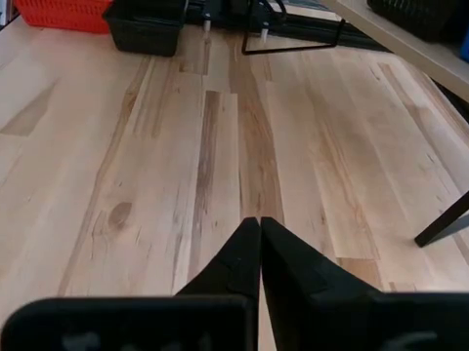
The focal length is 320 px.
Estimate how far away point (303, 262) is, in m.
0.07
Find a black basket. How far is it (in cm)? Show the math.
Location: (144, 30)
Endpoints: (109, 23), (177, 34)
Size in pixels = √((177 - 109)² + (34 - 23)²) = 69 px
Real size ≈ 9.8 cm
Distance from the camera = focal length · real size / size in pixels = 320 · 9.8 / 69 = 45.4 cm
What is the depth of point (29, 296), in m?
0.23
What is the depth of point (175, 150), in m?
0.35
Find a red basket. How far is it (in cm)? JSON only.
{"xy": [74, 15], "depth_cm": 48.9}
